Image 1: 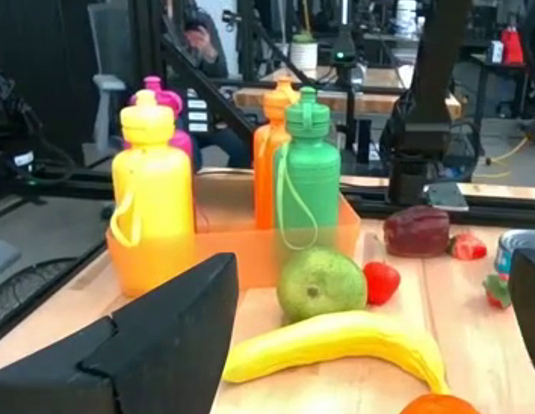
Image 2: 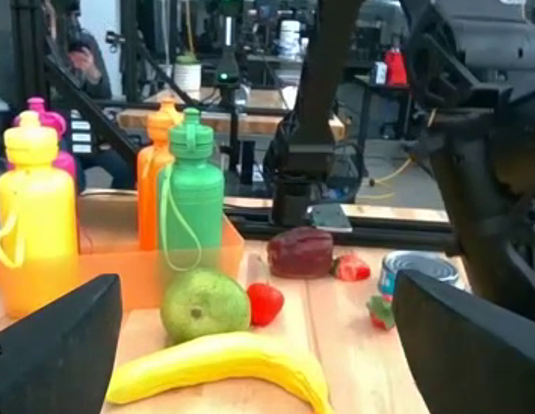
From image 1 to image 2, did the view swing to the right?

Yes.

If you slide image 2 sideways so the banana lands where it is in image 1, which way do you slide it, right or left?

Right.

